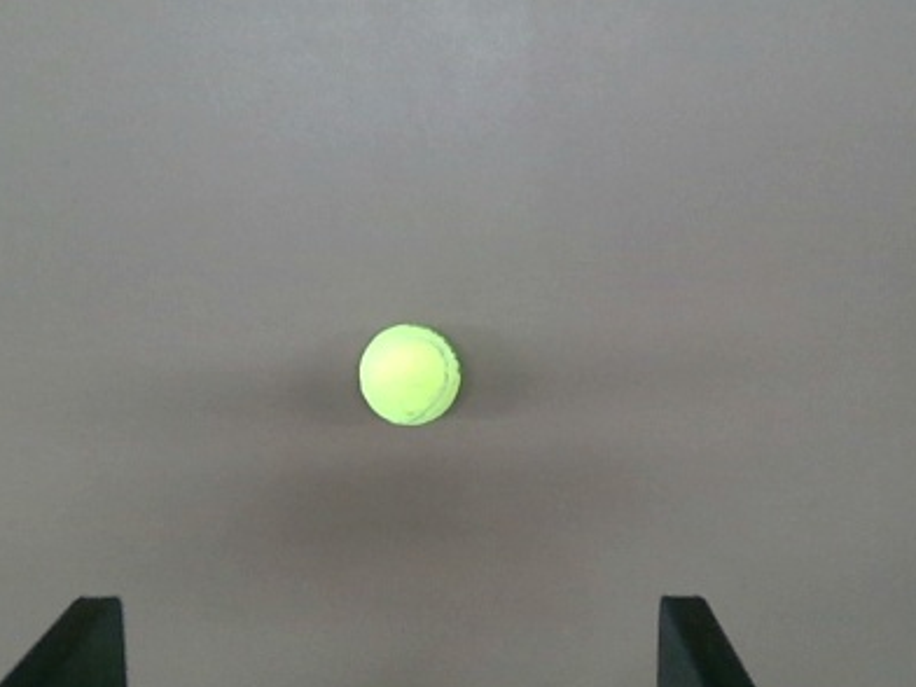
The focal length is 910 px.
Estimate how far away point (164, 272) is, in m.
0.620
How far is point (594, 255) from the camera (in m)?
0.623
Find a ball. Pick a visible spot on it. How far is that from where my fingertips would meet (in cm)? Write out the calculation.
Where the fingertips would meet: pixel (394, 612), depth ≈ 16.4 cm
Ball: pixel (410, 377), depth ≈ 58.0 cm
Ahead = object depth - fingertip depth = 58.0 - 16.4 = 41.6 cm
Right of the fingertips ≈ -1.6 cm
Down from the fingertips ≈ 0.7 cm
Total distance = sqrt(ahead^2 + right^2 + down^2) = sqrt(41.6^2 + (-1.6)^2 + 0.7^2) = 41.6 cm
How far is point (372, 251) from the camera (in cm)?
62.1
